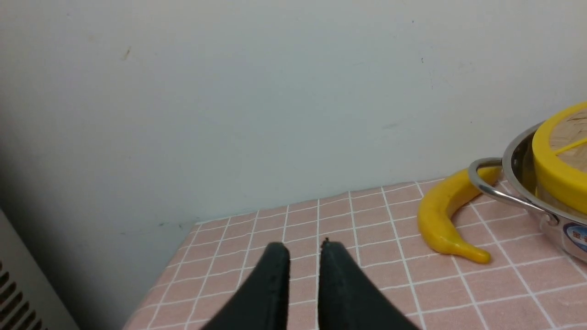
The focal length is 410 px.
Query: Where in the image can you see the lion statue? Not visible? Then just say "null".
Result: null
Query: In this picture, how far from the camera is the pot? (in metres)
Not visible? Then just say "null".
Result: 0.402
